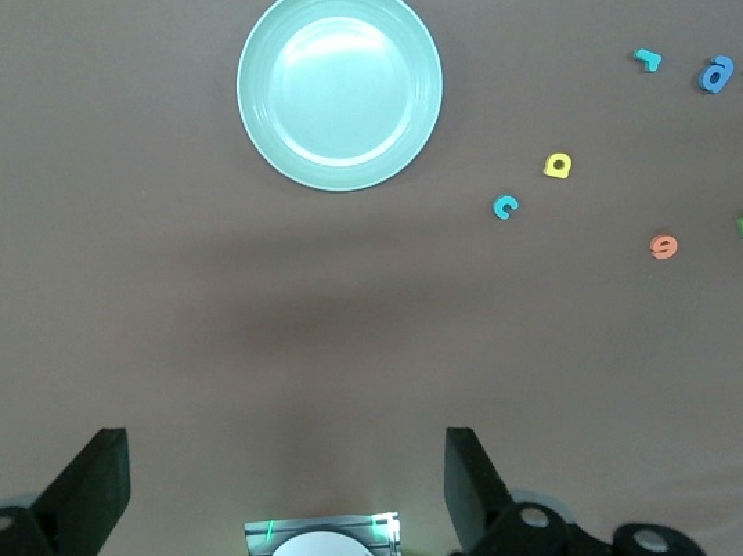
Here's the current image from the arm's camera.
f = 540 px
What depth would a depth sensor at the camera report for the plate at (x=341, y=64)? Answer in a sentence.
I'd say 52.5 centimeters.

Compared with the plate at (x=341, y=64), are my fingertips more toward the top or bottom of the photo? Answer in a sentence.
The fingertips are nearer the bottom of the photo than the plate at (x=341, y=64).

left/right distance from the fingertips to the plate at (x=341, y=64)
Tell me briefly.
Looks like 2.8 centimeters to the right.

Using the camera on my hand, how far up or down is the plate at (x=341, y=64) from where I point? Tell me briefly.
About 19.9 centimeters up.

